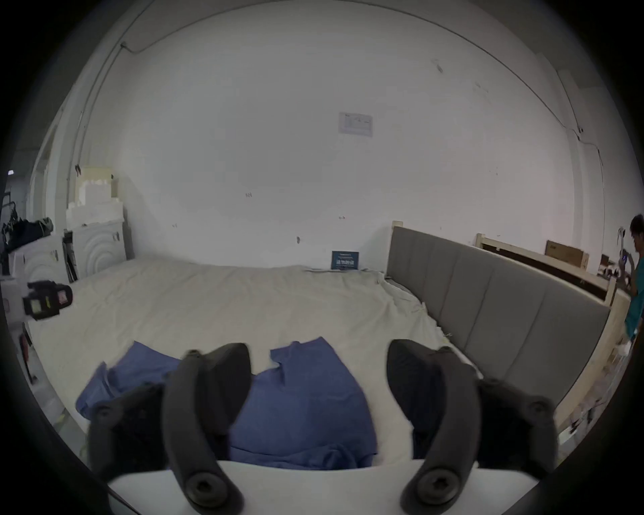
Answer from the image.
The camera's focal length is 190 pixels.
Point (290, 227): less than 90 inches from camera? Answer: yes
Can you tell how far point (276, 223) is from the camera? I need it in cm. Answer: 117.7
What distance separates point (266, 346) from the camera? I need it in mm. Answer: 480
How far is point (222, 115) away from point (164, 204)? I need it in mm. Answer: 804
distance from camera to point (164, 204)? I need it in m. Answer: 1.113
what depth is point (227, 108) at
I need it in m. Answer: 0.958
